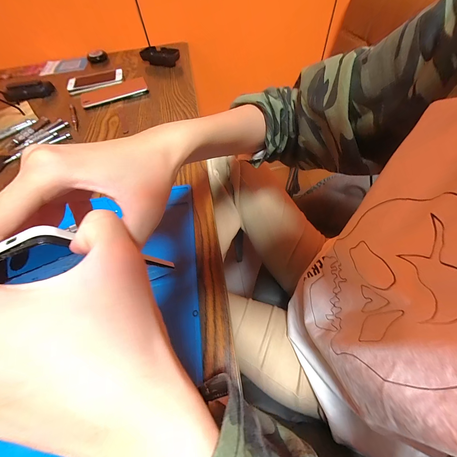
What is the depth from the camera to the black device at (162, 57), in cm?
60.4
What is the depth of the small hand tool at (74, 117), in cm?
47.4
